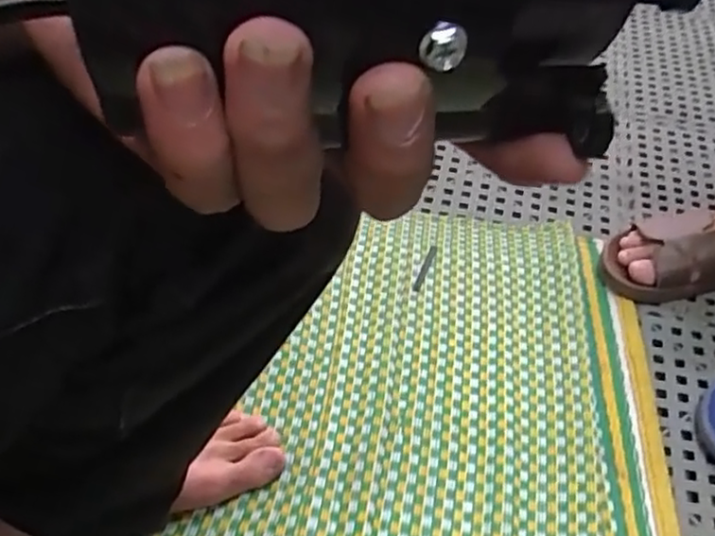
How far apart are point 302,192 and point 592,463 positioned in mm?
506

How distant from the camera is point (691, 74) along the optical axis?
105.6 centimetres

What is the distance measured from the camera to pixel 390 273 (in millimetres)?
738

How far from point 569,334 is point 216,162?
23.33 inches

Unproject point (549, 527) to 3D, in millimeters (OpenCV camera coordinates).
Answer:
(165, 222, 528)

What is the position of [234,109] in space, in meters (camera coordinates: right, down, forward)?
(-0.022, -0.029, 0.129)

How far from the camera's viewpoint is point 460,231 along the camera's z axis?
0.792 meters

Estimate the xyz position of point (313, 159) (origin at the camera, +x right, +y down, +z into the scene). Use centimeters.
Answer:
(-0.9, -2.3, 14.5)

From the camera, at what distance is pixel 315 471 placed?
1.879 feet

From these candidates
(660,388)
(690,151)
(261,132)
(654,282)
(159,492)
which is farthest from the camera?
(690,151)

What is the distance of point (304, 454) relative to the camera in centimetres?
58.5

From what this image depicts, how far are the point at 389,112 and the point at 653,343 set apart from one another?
0.637m

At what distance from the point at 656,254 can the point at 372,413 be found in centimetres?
36.9

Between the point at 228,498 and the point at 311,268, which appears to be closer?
the point at 311,268

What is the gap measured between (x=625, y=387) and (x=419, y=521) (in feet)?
0.840

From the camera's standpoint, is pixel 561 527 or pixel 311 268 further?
pixel 561 527

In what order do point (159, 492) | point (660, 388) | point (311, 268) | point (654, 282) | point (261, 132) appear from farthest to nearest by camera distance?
1. point (654, 282)
2. point (660, 388)
3. point (159, 492)
4. point (311, 268)
5. point (261, 132)

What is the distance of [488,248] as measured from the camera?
2.521ft

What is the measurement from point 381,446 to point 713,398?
0.340 meters

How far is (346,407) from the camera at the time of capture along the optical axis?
618 millimetres

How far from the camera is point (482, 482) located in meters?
0.561

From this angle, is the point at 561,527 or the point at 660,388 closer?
the point at 561,527

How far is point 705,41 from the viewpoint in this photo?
3.711 feet
